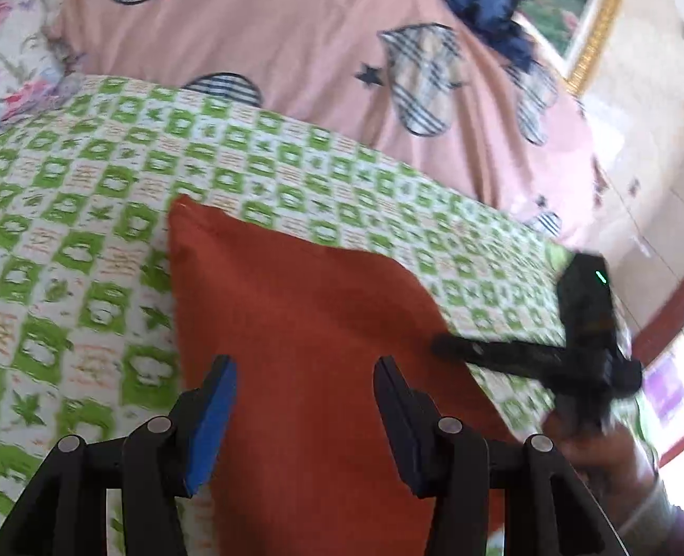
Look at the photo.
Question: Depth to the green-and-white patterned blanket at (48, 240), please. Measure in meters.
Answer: 0.189

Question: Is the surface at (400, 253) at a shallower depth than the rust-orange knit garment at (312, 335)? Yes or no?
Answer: no

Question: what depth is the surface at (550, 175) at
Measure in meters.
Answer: 0.688

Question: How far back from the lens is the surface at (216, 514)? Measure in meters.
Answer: 0.136

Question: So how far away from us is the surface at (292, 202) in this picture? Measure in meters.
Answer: 0.387

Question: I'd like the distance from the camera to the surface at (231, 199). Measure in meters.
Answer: 0.337

